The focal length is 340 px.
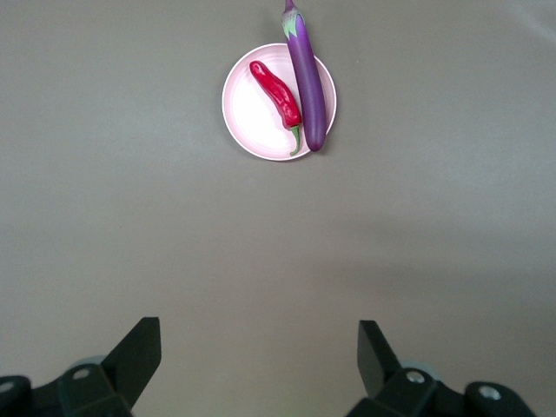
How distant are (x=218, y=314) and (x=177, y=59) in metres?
0.477

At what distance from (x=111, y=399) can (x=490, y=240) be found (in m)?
0.681

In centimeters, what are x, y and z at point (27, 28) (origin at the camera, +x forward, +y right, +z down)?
(60.2, -45.5, -33.1)

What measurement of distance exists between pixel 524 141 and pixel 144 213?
70.4 centimetres

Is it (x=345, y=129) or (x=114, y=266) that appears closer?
(x=345, y=129)

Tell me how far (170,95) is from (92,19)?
0.193m

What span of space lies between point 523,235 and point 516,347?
0.214m

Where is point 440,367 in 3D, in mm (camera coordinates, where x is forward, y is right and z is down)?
(643, 309, 298)

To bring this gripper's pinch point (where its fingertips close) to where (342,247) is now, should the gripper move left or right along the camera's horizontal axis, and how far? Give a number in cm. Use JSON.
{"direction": "right", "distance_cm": 12.5}

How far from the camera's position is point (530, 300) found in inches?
24.58

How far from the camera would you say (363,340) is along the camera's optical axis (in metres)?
0.140

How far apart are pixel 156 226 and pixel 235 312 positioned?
0.728 ft

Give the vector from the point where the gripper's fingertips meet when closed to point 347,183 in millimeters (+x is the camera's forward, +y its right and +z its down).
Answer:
(450, 131, -114)

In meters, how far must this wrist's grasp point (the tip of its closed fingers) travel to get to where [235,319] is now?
0.509

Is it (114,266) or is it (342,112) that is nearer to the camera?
(342,112)

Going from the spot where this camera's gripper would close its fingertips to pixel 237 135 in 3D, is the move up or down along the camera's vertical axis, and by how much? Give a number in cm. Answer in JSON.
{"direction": "up", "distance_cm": 19.9}

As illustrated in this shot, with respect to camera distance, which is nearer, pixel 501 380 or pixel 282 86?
pixel 282 86

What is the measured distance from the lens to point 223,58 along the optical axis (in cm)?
59.9

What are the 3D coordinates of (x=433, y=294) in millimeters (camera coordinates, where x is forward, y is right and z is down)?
(630, 286, 154)

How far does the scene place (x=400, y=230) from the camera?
0.620 metres

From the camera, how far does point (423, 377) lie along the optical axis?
10.3 cm

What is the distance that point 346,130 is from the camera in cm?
60.5

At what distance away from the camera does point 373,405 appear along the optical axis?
0.086 metres

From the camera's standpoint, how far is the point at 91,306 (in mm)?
654

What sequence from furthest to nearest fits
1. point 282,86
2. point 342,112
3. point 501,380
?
point 501,380 → point 342,112 → point 282,86

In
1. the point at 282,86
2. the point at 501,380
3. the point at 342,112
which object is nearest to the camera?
the point at 282,86

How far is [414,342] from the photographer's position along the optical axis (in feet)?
2.101
